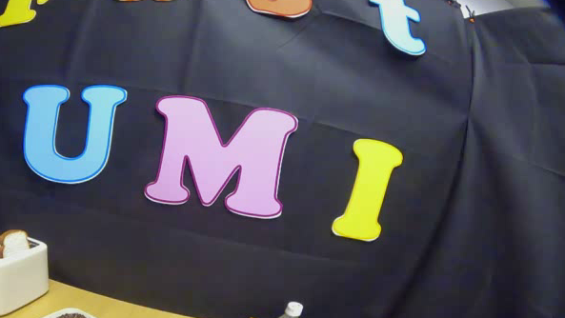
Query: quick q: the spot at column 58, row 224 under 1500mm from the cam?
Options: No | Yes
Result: Yes
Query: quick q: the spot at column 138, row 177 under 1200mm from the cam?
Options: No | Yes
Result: Yes
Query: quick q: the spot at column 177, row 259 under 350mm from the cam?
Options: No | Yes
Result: No
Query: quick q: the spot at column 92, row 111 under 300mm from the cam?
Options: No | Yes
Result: No
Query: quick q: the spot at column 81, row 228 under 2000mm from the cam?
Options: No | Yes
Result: Yes
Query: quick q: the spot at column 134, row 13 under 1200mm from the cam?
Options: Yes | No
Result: Yes
